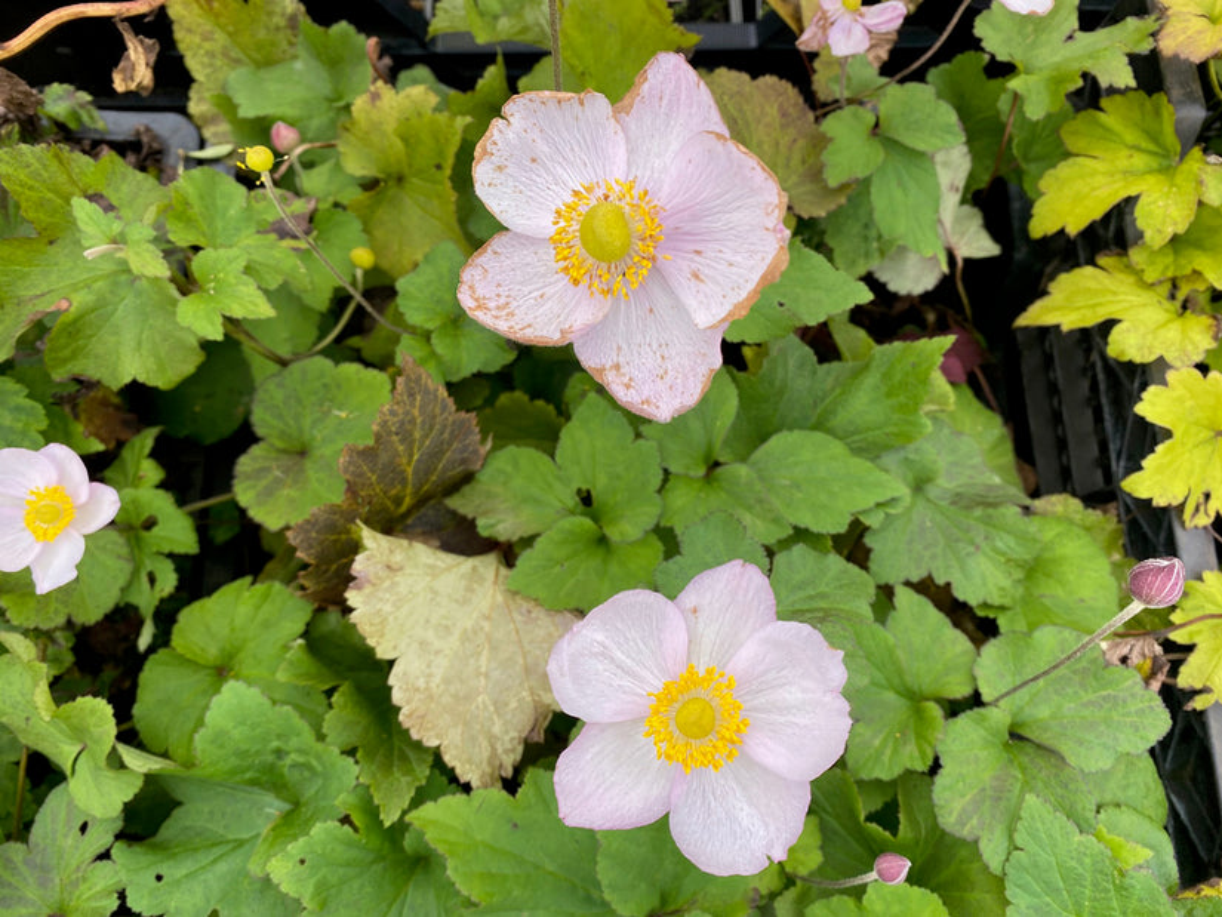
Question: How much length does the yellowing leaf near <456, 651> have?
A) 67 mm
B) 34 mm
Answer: A) 67 mm

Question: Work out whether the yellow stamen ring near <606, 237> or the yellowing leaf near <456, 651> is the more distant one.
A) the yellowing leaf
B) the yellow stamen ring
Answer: A) the yellowing leaf

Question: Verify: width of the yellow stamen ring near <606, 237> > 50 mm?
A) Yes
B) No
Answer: B) No

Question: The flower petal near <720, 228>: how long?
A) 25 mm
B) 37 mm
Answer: B) 37 mm

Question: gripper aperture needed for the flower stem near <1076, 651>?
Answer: 2 mm

